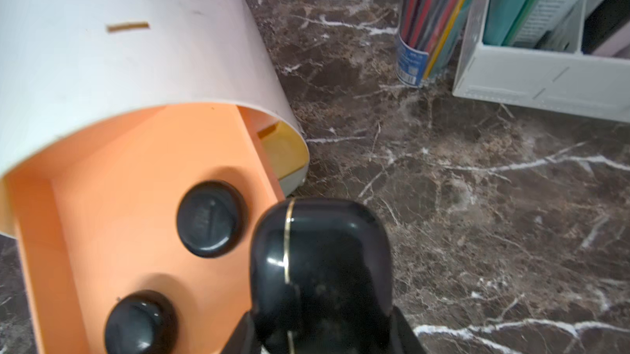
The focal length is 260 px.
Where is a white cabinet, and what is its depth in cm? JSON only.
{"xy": [104, 43], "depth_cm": 14.9}
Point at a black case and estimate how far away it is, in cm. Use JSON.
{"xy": [320, 286], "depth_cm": 7.3}
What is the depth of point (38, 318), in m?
0.18
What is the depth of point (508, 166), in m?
0.31
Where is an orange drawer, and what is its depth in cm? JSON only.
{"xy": [75, 265], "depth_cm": 20.9}
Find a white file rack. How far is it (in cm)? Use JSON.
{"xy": [550, 83], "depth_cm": 27.5}
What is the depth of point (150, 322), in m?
0.17
